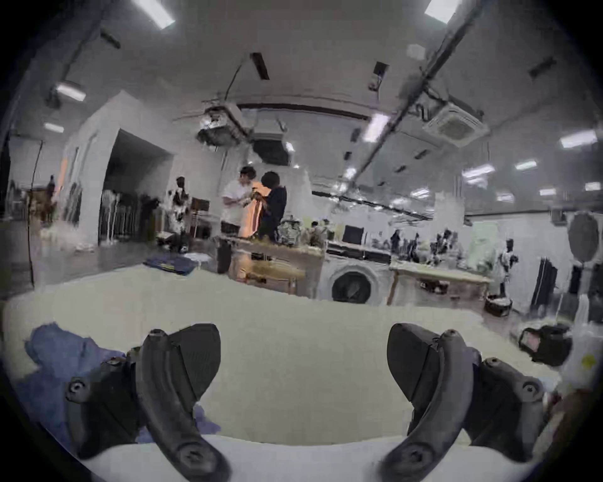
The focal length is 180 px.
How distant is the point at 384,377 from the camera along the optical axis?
37.6 centimetres

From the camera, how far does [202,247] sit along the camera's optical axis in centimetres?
425.8

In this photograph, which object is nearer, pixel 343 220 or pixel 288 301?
pixel 288 301

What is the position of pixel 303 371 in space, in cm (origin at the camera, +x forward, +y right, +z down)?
(38.9, 0.5, 34.2)

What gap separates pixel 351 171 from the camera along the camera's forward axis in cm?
697.9

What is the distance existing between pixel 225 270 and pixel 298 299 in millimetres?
1784

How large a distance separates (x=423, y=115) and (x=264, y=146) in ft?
14.728

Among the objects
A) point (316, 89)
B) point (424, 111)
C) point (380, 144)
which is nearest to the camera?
point (424, 111)

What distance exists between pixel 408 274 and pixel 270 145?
5.230 meters

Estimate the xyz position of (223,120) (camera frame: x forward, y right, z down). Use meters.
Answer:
(4.381, -2.439, -3.774)

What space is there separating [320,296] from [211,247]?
403.6 cm

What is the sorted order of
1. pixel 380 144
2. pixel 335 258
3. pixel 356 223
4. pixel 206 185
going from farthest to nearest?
pixel 356 223, pixel 206 185, pixel 380 144, pixel 335 258

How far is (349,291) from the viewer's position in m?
1.521

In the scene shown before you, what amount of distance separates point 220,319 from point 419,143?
831.8cm

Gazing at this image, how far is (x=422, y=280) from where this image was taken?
3748mm

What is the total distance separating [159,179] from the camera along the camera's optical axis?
373.6cm

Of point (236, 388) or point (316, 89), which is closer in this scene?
point (236, 388)

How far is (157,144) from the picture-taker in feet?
9.888

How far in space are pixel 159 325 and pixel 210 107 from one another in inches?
212.48

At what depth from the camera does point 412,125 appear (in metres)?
4.560

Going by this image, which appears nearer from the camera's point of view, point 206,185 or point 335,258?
point 335,258

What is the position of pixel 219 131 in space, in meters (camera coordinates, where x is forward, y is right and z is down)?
(4.496, -2.538, -3.392)

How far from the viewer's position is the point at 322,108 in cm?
338.1
